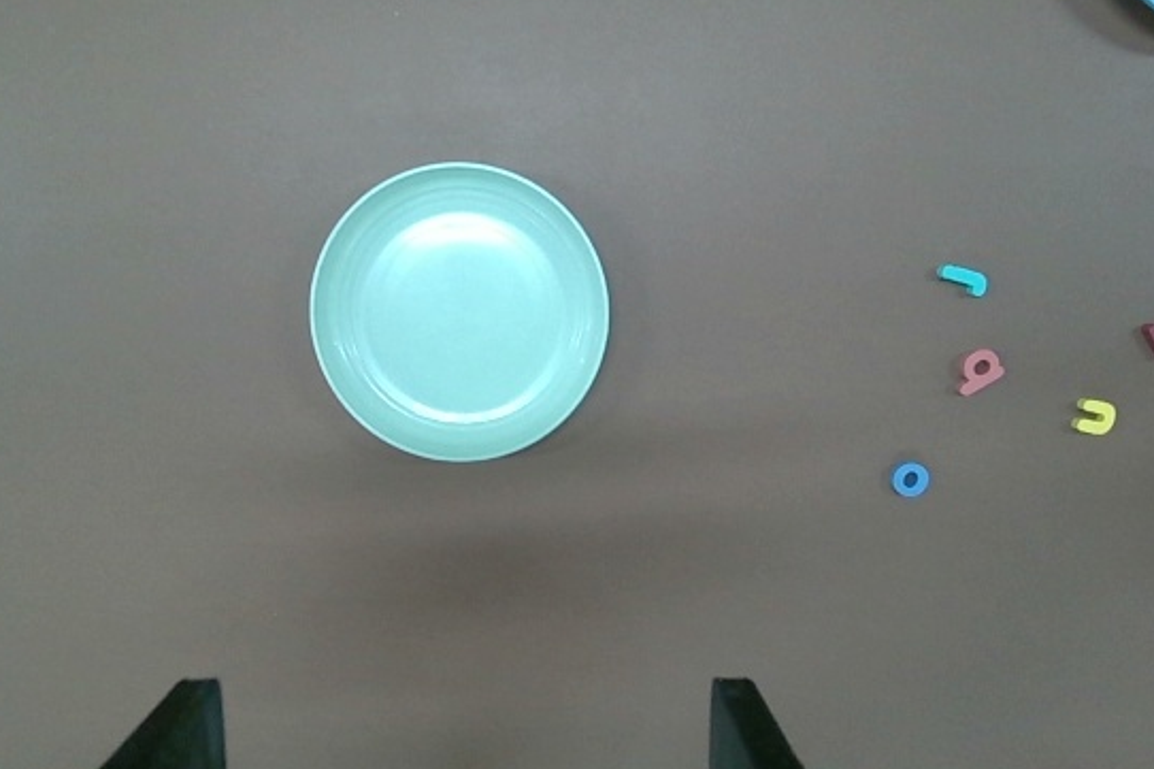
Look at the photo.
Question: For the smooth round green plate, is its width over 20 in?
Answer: no

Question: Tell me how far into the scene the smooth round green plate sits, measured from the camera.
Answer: roughly 22.2 in

